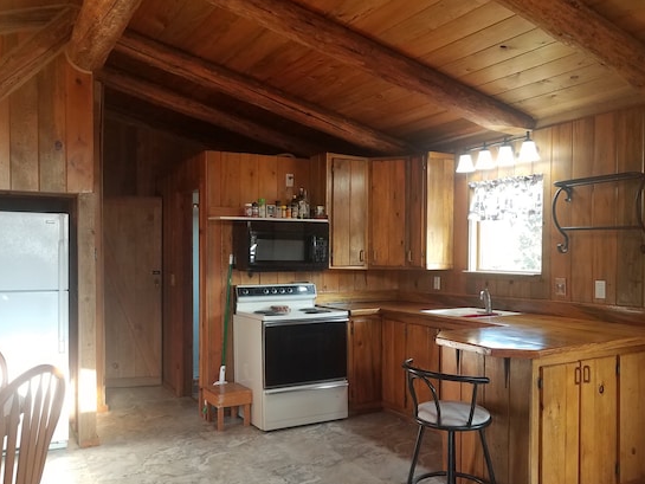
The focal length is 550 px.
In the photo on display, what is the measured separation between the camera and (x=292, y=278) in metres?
4.76

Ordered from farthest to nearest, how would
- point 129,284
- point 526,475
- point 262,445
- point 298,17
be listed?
point 129,284 → point 262,445 → point 298,17 → point 526,475

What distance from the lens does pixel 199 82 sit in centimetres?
413

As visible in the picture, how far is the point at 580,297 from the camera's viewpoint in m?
3.62

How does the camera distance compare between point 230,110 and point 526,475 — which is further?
point 230,110

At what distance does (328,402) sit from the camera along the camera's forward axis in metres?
4.22

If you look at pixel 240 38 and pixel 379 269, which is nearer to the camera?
pixel 240 38

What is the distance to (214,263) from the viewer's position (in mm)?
4384

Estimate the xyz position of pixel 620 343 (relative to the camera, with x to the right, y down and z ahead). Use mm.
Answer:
(1562, 533, 2848)

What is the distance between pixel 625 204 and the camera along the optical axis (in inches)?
133

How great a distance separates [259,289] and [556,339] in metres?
2.43

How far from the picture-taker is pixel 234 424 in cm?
418

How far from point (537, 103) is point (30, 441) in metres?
3.44

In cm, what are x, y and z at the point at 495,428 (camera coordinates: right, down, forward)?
(86, 93, 270)

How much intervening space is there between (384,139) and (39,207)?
9.35 ft

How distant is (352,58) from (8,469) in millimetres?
2658

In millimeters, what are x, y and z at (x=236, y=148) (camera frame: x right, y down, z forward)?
(-905, -979, 5729)

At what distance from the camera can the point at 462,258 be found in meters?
4.52

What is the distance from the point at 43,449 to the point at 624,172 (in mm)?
3425

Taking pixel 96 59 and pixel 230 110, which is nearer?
pixel 96 59

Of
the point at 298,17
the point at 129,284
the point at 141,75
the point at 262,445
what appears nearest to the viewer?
the point at 298,17

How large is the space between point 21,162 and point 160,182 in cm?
210

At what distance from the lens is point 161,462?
136 inches
